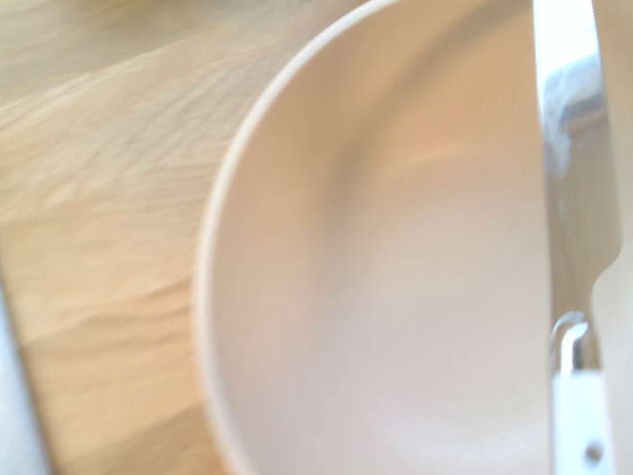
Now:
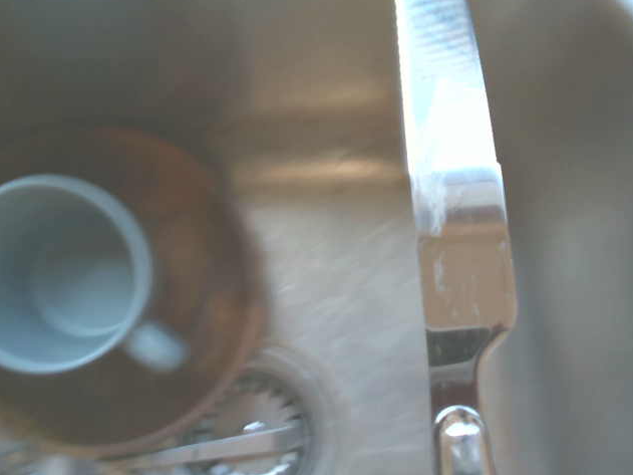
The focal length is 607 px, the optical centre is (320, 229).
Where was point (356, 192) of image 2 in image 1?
out of view
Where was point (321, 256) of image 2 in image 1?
out of view
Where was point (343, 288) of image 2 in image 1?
out of view
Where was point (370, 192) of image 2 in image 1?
out of view
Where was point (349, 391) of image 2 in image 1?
out of view
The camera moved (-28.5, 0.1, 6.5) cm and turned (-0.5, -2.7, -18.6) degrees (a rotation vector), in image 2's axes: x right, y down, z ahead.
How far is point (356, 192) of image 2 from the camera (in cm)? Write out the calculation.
Match in image 1: out of view, so can't triangulate
Depth: about 35.8 cm
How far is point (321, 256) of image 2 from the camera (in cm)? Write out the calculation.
Match in image 1: out of view, so can't triangulate
Depth: about 35.5 cm
